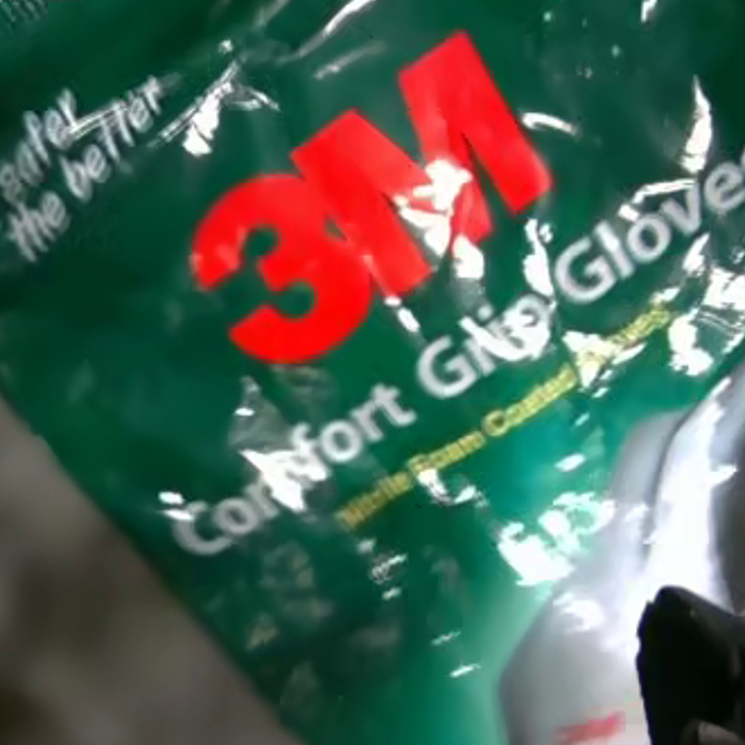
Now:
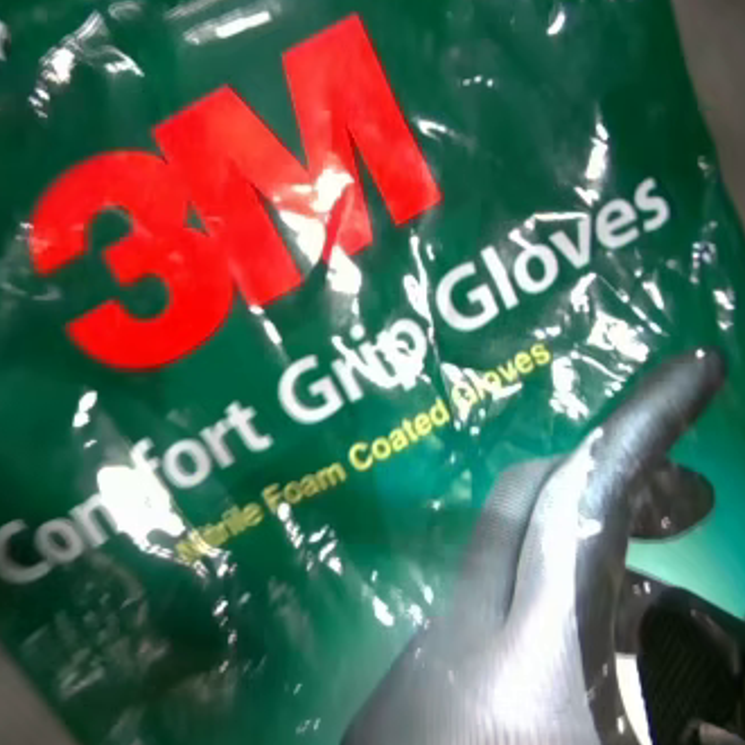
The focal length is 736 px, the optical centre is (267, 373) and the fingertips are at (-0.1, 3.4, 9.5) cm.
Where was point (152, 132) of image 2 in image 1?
[290, 156]
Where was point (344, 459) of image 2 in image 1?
[481, 427]
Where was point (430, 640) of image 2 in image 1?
[574, 586]
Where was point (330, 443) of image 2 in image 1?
[468, 414]
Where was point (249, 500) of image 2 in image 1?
[398, 469]
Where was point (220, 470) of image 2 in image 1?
[370, 445]
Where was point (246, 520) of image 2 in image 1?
[397, 487]
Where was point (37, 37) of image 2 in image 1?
[185, 88]
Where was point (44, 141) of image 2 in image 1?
[198, 175]
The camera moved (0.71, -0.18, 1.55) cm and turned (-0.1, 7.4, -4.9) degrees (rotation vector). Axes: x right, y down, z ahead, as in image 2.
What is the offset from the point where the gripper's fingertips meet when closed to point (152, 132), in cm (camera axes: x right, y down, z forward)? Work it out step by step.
Match in image 1: (290, 156)
Lens distortion: small
Without the rotation = (290, 156) rotated by (0.1, -7.4, 4.9) degrees = (213, 153)
Parallax in x = 213 - 152 = 61 px
Pixels from centre = 213 - 267 = -54 px
Depth = (focal length × move right - pixels from centre × move ahead) / parallax = (736 × 0.71 - (-54) × 1.55) / 61 = (522.56 - (-83.7)) / 61 = 606.26 / 61 = 9.9 cm
Right of the camera = (x - centre x) × depth / focal length = (152 - 267) × 9.9 / 736 = -1.5 cm
Down from the camera = (y - centre y) × depth / focal length = (132 - 373) × 9.9 / 736 = -3.2 cm
From the fingertips = (right, down, depth) - fingertips = (-1.5, -3.2, 9.9) - (-0.1, 3.4, 9.5) = (-1.4, -6.6, 0.4) cm
Between the fingers? no
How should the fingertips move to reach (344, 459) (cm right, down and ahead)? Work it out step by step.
Match in image 1: (481, 427)
Lens distortion: small
Without the rotation = (481, 427) rotated by (0.1, -7.4, 4.9) degrees = (376, 438)
Parallax in x = 376 - 344 = 32 px
Pixels from centre = 376 - 267 = 109 px
Depth = (focal length × move right - pixels from centre × move ahead) / parallax = (736 × 0.71 - 109 × 1.55) / 32 = (522.56 - 168.95) / 32 = 353.61 / 32 = 11.1 cm
Right of the camera = (x - centre x) × depth / focal length = (344 - 267) × 11.1 / 736 = 1.2 cm
Down from the camera = (y - centre y) × depth / focal length = (459 - 373) × 11.1 / 736 = 1.3 cm
From the fingertips = (right, down, depth) - fingertips = (1.2, 1.3, 11.1) - (-0.1, 3.4, 9.5) = (1.3, -2.1, 1.6) cm
Between the fingers? no
